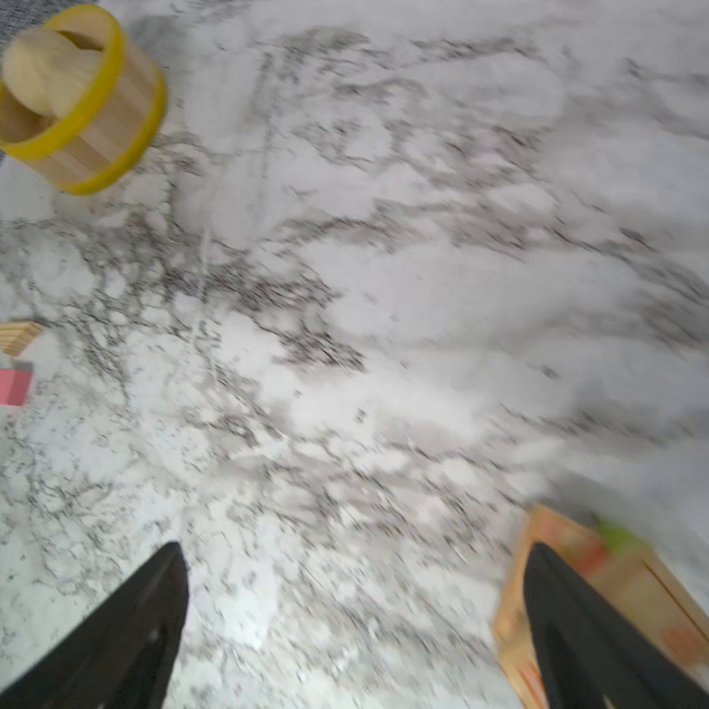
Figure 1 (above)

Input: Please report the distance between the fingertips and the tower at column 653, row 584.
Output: 9.9 cm
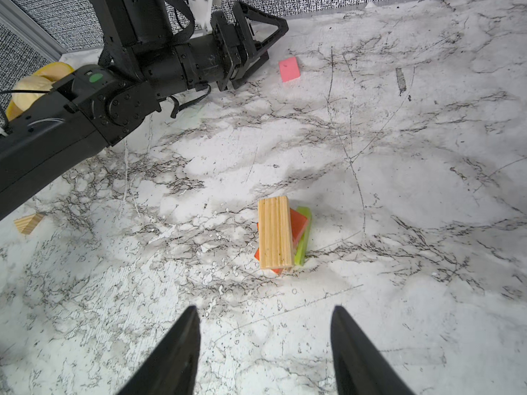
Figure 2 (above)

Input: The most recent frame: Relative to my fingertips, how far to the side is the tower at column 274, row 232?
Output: 1.0 cm to the right
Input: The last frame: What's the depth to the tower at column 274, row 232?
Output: 22.0 cm
